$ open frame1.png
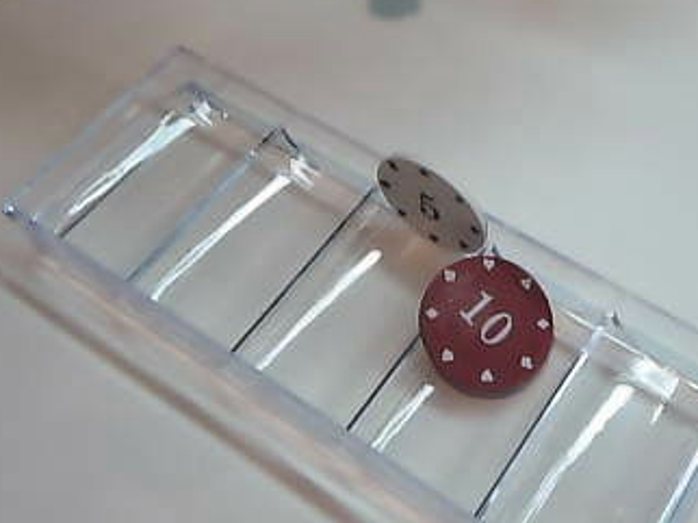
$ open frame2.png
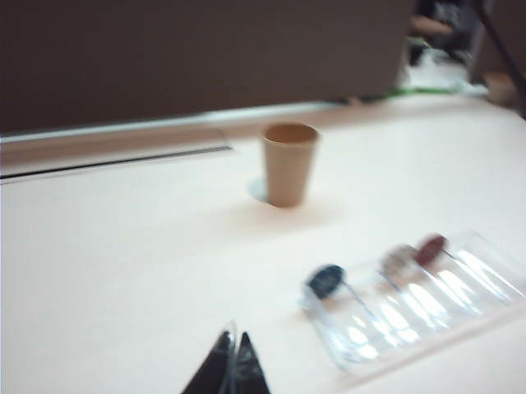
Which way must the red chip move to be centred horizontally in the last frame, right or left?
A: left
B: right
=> A
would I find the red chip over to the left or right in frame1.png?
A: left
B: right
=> B
